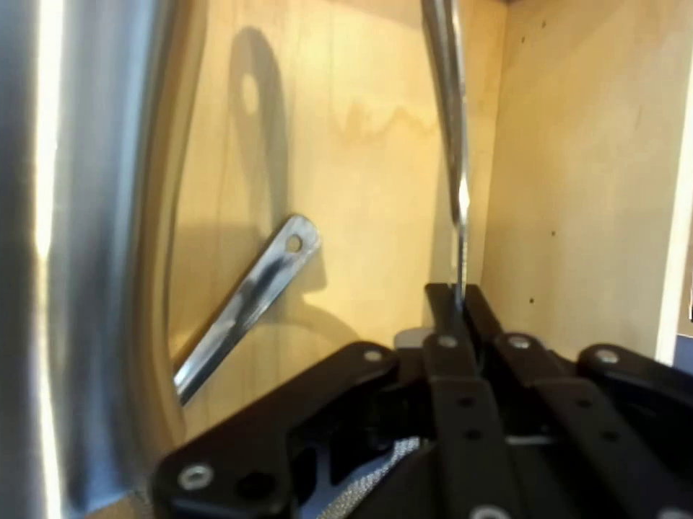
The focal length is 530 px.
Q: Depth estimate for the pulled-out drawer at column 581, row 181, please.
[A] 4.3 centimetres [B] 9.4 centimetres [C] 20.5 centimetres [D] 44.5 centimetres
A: [C] 20.5 centimetres
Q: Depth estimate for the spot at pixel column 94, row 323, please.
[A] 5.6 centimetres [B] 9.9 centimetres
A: [B] 9.9 centimetres
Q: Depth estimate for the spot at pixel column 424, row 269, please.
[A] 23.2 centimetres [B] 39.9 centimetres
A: [A] 23.2 centimetres
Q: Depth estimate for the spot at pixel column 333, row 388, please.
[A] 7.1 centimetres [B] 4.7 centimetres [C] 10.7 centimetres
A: [C] 10.7 centimetres
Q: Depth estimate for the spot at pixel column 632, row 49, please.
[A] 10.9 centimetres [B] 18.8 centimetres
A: [B] 18.8 centimetres
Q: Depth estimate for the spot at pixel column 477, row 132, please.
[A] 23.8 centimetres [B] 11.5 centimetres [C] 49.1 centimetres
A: [A] 23.8 centimetres
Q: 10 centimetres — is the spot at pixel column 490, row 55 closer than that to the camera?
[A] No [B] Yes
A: [A] No
